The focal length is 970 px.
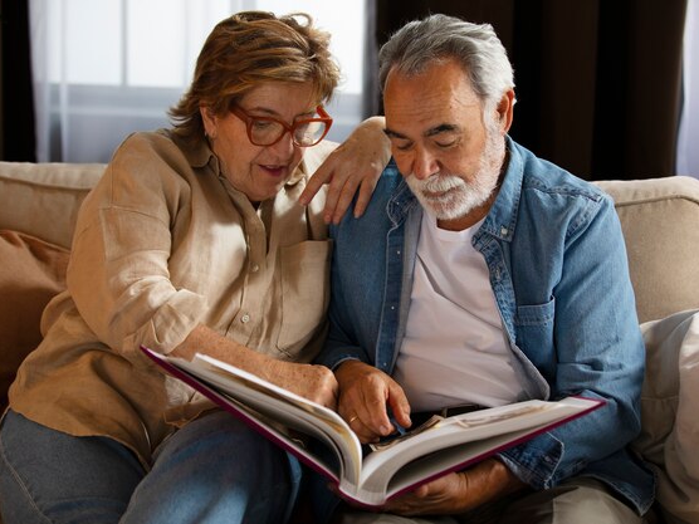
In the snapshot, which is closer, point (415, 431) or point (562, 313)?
point (415, 431)

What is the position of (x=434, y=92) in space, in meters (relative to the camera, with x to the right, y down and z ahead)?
(0.14, -0.28, 1.60)

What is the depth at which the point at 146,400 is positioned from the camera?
1757 mm

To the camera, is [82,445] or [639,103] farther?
[639,103]

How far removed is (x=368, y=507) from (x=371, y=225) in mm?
633

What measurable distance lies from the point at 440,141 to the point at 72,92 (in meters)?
1.63

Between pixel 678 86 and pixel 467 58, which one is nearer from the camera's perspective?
pixel 467 58

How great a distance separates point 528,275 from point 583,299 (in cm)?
10

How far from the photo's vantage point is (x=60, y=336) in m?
1.78

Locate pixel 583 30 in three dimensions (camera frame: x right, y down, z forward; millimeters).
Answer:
(602, -594, 2495)

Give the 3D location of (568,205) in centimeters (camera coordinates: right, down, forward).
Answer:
(38, -10, 168)

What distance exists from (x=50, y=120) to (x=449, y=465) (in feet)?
6.57

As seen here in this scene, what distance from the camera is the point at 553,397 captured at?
5.59 ft

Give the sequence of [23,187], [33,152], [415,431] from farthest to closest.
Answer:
[33,152] > [23,187] > [415,431]

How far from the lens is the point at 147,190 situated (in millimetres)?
1712

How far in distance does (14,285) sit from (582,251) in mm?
1160

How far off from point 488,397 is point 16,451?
0.83 meters

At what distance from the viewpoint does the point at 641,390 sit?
1744 millimetres

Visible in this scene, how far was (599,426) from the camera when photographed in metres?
1.63

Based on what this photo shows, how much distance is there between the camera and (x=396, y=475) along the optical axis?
1.38 metres

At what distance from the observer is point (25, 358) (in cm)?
187

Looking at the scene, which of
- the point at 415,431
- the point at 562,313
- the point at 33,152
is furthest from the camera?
the point at 33,152

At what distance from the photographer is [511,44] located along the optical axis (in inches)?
100
